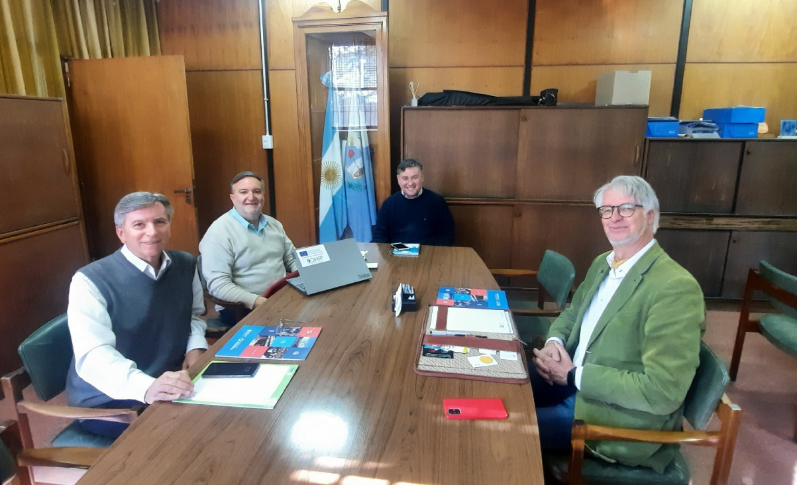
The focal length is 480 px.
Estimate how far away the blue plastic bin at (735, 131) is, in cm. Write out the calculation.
Edge pixels: (718, 130), (757, 130)
True size ~ 28.5 cm
Size in the image = 757 - 718 = 39 px
Distance = focal length * true size / size in the image = 480 * 28.5 / 39 = 350.8 cm
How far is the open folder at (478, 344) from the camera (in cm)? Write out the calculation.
Edge pixels: (418, 345), (525, 354)
True size ~ 34.1 cm
Size in the image = sqrt((525 - 418)**2 + (354 - 345)**2) = 107 px
Distance = focal length * true size / size in the image = 480 * 34.1 / 107 = 153.0 cm
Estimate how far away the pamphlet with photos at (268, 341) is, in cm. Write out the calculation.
Edge pixels: (215, 356), (321, 328)
True size ~ 35.3 cm
Size in the image = sqrt((321 - 215)**2 + (356 - 328)**2) = 110 px
Distance = focal length * true size / size in the image = 480 * 35.3 / 110 = 154.0 cm
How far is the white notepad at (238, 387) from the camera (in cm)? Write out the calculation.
Edge pixels: (175, 401), (298, 365)
True size ~ 34.3 cm
Size in the image = sqrt((298 - 175)**2 + (401 - 365)**2) = 128 px
Distance = focal length * true size / size in the image = 480 * 34.3 / 128 = 128.6 cm
